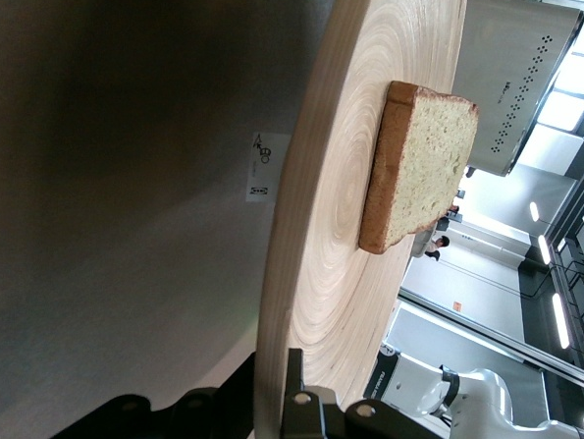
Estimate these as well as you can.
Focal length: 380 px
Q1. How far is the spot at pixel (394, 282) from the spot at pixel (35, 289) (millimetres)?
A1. 253 mm.

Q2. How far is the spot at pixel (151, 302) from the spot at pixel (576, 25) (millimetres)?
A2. 625 mm.

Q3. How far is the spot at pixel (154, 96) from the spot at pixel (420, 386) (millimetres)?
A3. 794 mm.

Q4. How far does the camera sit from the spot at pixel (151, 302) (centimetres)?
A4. 18.9 cm.

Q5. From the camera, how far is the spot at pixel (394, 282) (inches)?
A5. 12.3 in.

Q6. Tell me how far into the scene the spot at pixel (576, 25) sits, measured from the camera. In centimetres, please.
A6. 50.4 cm.

